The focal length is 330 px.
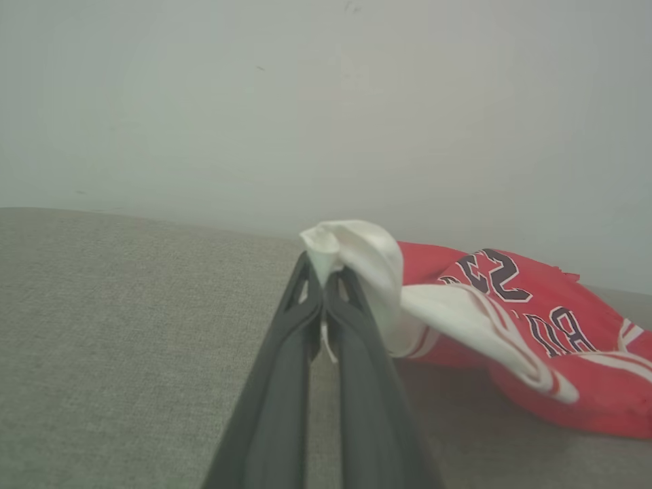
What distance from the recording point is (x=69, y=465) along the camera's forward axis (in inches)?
6.01

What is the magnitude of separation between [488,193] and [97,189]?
2.087 feet

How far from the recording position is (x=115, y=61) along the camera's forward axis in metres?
0.443

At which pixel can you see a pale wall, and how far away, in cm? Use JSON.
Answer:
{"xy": [341, 101], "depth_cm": 46.6}

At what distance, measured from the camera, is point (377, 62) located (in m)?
0.441

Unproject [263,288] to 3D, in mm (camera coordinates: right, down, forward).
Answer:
(-53, 38, 288)

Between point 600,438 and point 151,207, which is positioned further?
point 151,207

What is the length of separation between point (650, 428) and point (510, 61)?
44.6 cm

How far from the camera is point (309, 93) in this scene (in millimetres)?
461

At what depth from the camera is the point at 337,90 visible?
45.9 centimetres

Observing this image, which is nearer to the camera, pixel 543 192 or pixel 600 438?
pixel 600 438

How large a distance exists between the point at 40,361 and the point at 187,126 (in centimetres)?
37.9

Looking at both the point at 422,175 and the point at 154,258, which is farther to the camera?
the point at 422,175

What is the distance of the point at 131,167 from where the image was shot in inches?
20.38

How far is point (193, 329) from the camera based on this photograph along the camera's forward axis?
234 millimetres

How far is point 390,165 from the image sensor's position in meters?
0.510

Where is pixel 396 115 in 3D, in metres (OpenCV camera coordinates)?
(0.103, -0.189, 0.473)

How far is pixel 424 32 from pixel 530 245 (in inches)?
15.87
